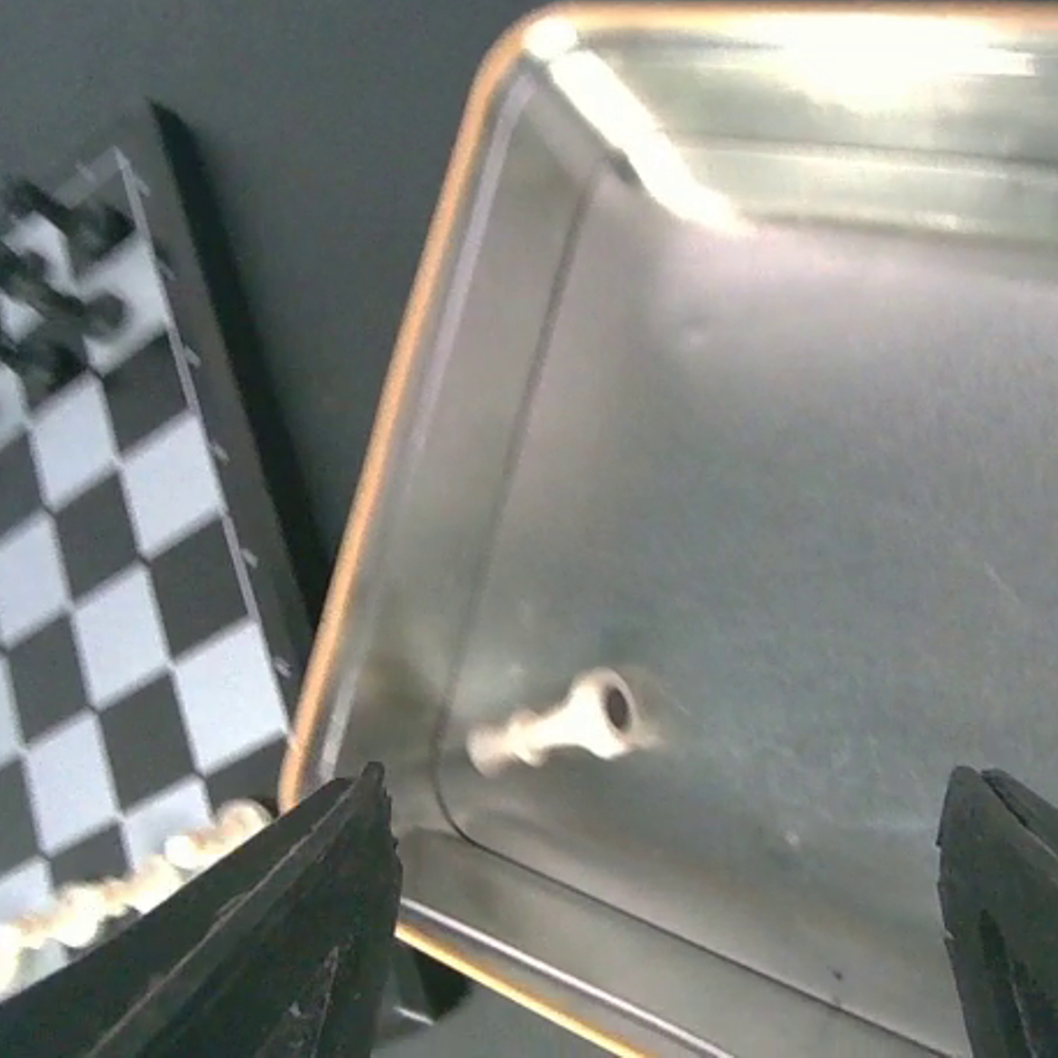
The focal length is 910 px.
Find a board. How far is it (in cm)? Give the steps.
Location: (107, 616)
Opposite edges: (107, 135), (107, 873)
Apparent span = 873 - 135 = 738 px
True span ≈ 22.4 cm
Depth = focal length * true span / apparent span = 910 * 22.4 / 738 = 27.6 cm
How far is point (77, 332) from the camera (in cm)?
27.8
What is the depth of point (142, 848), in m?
0.24
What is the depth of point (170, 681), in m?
0.25
